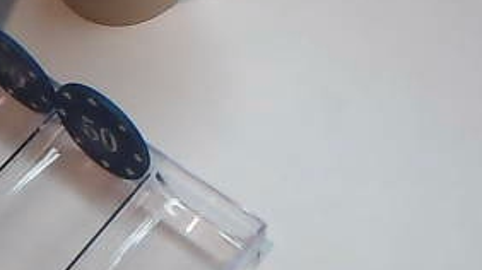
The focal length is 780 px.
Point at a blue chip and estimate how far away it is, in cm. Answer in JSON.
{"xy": [93, 120], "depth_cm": 24.1}
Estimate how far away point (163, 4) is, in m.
0.287
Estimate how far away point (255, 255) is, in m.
0.247
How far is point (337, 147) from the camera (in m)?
0.263
